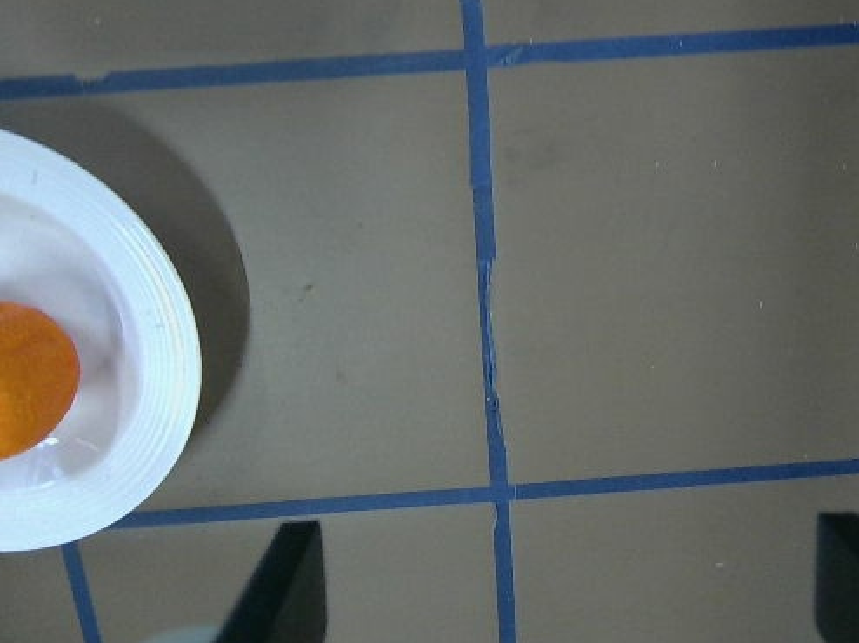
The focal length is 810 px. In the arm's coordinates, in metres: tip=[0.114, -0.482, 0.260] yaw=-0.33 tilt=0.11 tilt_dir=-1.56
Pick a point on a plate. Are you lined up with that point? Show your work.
Plate: pixel (39, 235)
Where the gripper would land: (509, 246)
Gap right in the image ≈ -0.228 m
Gap up in the image ≈ 0.016 m
Image right, in the arm's axes = (cos(yaw), sin(yaw)) = (cos(-0.33), sin(-0.33)) = (0.946, -0.324)
Image up, in the arm's axes = (-sin(yaw), cos(yaw)) = (0.324, 0.946)
Move = gap right · image right + gap up · image up = -0.228 · (0.946, -0.324) + 0.016 · (0.324, 0.946) = (-0.211, 0.089) m
Goal = tip + move = (0.114, -0.482) + (-0.211, 0.089) = (-0.097, -0.393) m
Length of the move = √((-0.211)² + 0.089²) = 0.229 m
Lined up (within 0.02 m)? 0.229 ≥ 0.02, so no
